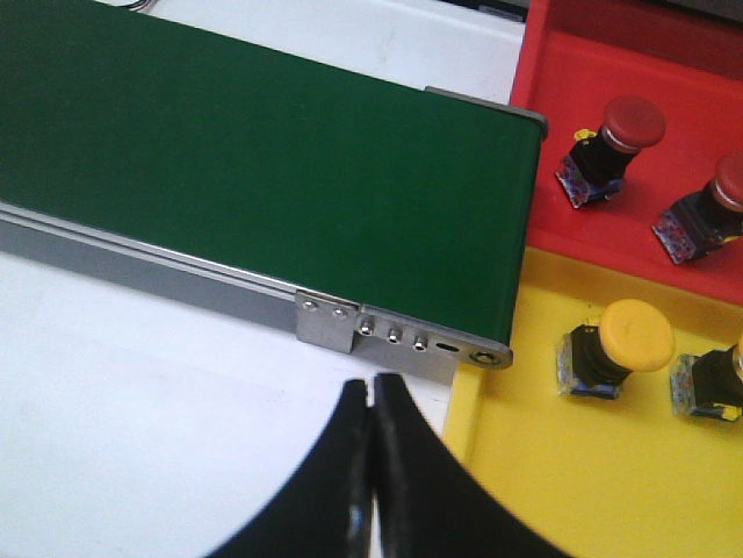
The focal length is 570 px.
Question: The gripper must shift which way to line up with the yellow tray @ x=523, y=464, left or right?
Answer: Right.

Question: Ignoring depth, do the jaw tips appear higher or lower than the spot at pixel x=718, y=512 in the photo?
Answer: Higher.

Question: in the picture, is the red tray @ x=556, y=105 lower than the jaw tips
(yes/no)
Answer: No.

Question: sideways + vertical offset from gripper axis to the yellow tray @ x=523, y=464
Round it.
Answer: 8 cm to the right; 15 cm down.

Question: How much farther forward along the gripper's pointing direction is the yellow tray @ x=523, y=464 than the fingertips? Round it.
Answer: ~17 cm.

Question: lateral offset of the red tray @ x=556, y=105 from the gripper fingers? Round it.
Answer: 14 cm to the right.

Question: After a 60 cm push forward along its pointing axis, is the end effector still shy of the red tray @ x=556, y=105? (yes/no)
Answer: No.

